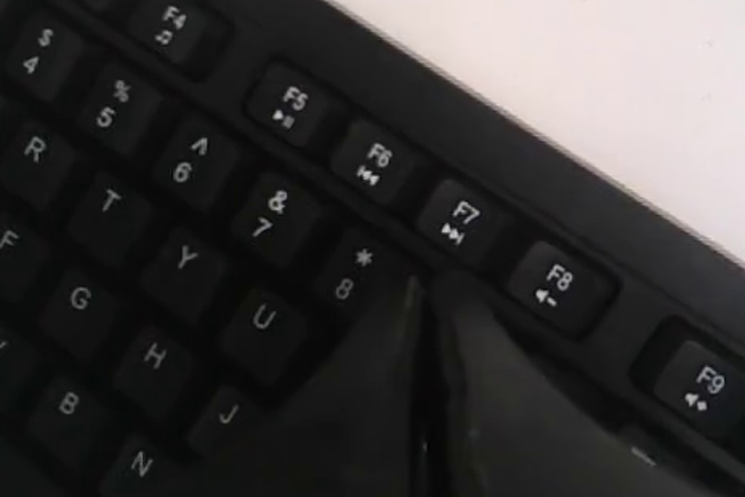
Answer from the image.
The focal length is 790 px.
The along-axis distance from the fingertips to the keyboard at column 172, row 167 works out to 4 centimeters.
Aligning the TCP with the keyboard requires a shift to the left.
